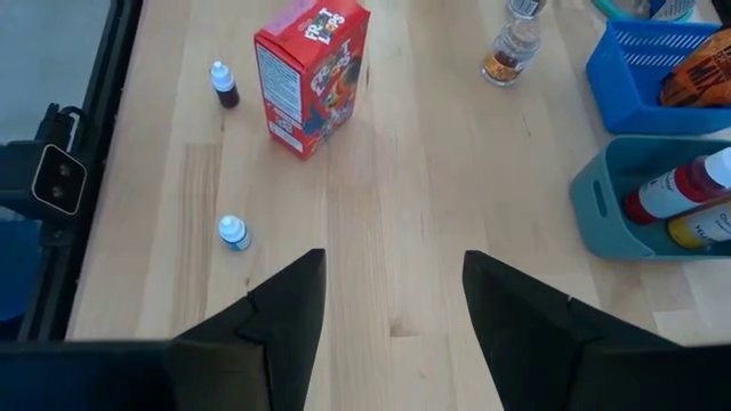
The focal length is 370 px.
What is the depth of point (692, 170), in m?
0.29
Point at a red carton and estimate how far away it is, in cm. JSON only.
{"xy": [308, 46], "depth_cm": 23.3}
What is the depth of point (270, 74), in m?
0.26
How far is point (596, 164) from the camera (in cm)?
31.4
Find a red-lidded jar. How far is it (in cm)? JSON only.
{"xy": [693, 184], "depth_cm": 29.1}
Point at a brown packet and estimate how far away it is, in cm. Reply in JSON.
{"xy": [697, 87], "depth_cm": 38.1}
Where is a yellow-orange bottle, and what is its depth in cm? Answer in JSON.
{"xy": [699, 230], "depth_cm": 32.5}
